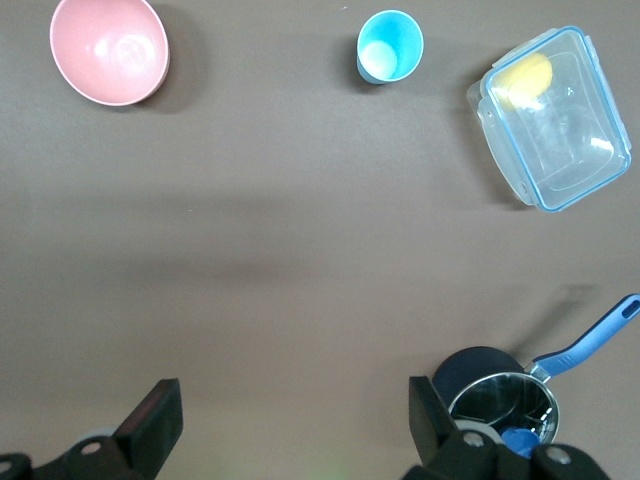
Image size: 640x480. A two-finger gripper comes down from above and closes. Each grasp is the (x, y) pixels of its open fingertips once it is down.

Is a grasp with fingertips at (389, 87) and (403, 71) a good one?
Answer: No

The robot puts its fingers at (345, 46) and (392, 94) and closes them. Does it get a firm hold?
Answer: No

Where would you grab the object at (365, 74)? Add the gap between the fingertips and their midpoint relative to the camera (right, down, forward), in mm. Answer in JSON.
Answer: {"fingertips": [[359, 82], [373, 65]], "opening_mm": 28, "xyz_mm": [58, -220, 504]}

